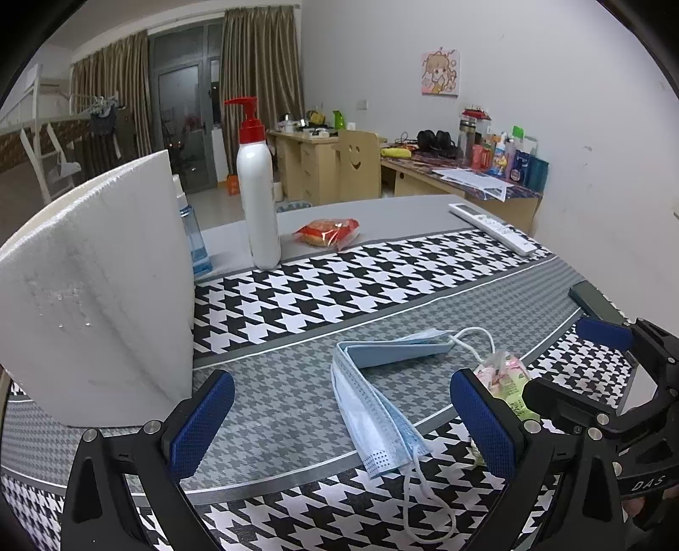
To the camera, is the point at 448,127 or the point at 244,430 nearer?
the point at 244,430

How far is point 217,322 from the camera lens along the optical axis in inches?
9.13

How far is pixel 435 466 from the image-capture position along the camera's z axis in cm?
13.4

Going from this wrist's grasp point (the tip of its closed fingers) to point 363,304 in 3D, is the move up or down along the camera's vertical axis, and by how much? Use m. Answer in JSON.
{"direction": "up", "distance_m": 0.026}

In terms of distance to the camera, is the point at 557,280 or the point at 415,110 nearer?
the point at 557,280

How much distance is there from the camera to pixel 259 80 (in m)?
2.411

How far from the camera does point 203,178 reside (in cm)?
304.3

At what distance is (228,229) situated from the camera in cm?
38.7

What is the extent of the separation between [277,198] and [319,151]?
114.4 centimetres

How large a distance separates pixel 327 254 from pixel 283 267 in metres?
0.059

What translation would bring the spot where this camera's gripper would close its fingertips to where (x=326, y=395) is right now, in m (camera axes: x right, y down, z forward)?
(-0.011, 0.037, 0.048)

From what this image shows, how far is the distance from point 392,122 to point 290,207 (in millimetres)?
965

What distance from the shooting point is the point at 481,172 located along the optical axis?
33.63 inches

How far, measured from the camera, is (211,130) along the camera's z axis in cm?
268.3

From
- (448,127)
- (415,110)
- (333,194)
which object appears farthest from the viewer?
(333,194)

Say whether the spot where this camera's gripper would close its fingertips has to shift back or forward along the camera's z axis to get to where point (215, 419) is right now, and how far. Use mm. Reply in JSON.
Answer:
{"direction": "back", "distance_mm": 45}

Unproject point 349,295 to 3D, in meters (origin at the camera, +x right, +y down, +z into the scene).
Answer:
(0.007, 0.000, 0.265)

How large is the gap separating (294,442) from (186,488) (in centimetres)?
8.4

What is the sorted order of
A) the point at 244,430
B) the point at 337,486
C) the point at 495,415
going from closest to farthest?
1. the point at 495,415
2. the point at 337,486
3. the point at 244,430

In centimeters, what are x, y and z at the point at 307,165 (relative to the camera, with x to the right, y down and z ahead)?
(-25.0, -95.2, 173.9)

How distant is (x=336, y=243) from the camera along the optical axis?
32.2cm

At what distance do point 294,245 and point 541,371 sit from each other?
326 millimetres

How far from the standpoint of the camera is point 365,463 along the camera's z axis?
13.1cm

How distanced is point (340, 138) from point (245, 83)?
2628 millimetres

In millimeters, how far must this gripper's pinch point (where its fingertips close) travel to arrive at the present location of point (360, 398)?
35

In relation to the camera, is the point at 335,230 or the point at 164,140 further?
the point at 164,140

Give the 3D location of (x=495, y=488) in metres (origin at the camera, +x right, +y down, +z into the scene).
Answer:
(0.101, 0.127, 0.114)
